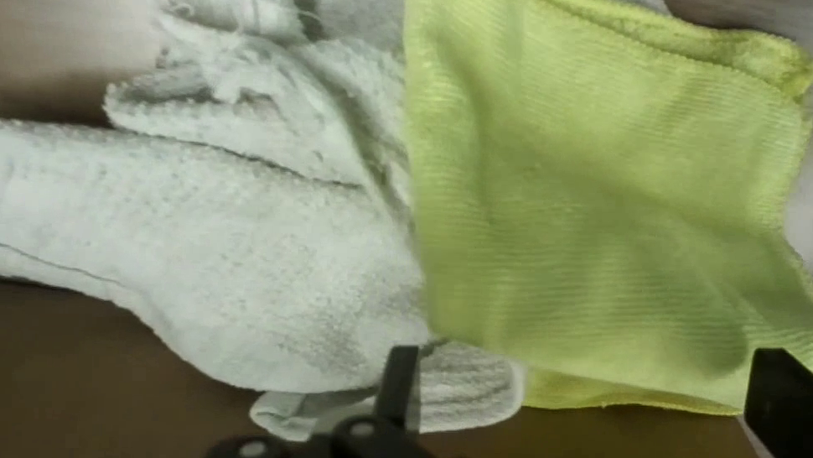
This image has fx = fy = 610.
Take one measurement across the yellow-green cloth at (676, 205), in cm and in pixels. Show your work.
Actual span ≈ 15.2 cm
Endpoints: (675, 407), (677, 20)
Span in the image = √((677 − 675)² + (407 − 20)²) = 387 px
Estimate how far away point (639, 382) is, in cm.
17.5
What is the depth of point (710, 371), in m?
0.169
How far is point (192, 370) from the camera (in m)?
0.236
